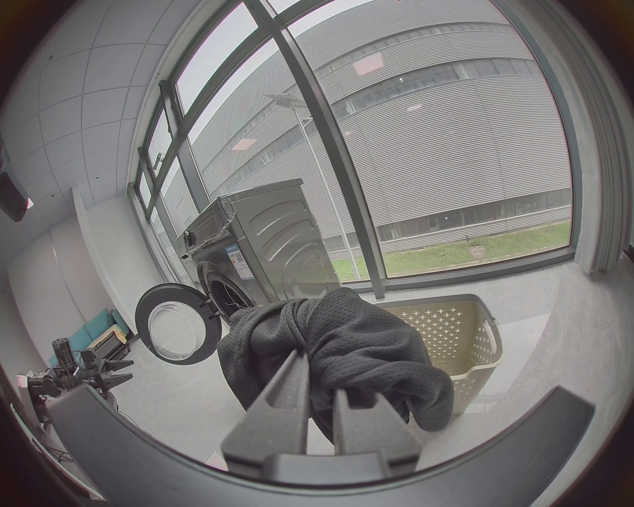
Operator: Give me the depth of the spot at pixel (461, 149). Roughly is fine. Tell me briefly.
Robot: Close to 63 centimetres.
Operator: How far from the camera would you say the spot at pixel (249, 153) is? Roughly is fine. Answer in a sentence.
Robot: It's about 116 centimetres away.
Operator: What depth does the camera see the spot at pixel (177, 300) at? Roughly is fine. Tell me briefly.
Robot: Depth: 65 centimetres.
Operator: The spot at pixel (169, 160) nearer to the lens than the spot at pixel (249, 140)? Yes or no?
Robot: No.
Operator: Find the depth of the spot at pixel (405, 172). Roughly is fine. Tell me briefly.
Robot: Looks like 81 centimetres.
